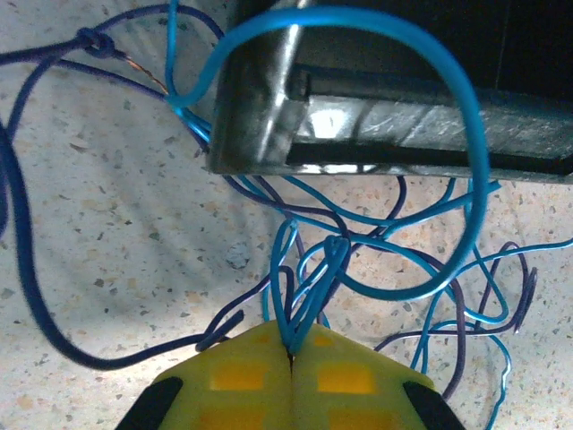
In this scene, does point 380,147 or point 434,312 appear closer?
point 380,147

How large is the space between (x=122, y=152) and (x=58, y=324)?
0.051m

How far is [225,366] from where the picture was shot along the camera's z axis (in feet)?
0.229

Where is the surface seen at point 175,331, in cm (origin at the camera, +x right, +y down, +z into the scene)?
(-3.5, 3.6, 10.8)

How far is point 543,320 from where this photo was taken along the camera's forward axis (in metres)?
0.169

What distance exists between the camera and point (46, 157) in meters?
0.088

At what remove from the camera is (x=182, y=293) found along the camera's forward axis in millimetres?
106

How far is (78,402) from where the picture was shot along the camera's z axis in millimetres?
102

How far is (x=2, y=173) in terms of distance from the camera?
0.084 metres

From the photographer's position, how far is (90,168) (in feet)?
0.302

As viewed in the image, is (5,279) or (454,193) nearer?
(5,279)

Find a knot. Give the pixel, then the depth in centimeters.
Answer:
(93, 41), 8.7 centimeters

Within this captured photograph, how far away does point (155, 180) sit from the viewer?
9.8cm

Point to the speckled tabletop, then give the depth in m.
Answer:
(108, 224), 0.096 m

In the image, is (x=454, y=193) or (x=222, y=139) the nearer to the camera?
(x=222, y=139)

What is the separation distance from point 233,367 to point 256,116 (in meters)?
0.049

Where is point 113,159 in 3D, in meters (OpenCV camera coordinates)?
(-0.047, -0.015, 0.094)

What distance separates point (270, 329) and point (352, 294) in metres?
0.052
